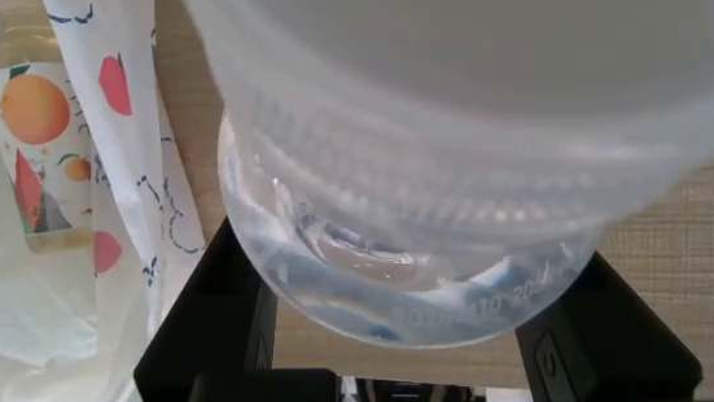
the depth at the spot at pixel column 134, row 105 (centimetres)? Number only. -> 18.7
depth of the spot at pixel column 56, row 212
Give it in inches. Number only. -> 10.7
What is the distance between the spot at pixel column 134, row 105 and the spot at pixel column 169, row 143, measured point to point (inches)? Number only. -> 3.7
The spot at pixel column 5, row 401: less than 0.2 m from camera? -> no
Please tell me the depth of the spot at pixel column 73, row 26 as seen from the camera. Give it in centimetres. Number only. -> 16.4
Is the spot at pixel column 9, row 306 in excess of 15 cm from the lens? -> yes
